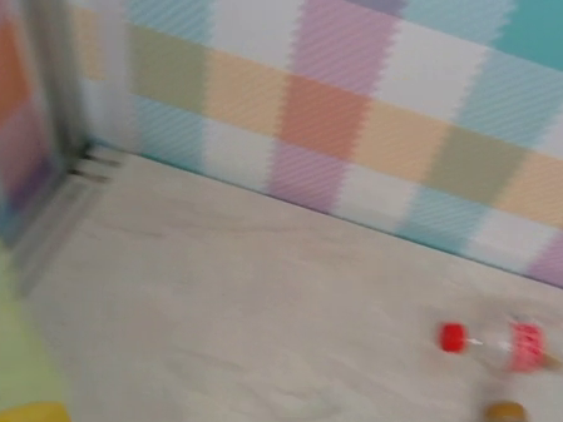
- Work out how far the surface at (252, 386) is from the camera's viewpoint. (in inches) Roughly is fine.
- About 18 inches
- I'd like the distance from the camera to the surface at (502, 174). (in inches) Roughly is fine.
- About 21 inches
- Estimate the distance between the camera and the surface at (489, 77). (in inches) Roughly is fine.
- About 18 inches
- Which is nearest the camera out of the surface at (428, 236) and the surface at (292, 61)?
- The surface at (292, 61)
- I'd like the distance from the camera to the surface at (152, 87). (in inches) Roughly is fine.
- About 23 inches
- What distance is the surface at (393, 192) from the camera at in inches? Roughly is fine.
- About 23 inches
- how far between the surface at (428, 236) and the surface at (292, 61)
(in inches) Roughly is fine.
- About 11 inches
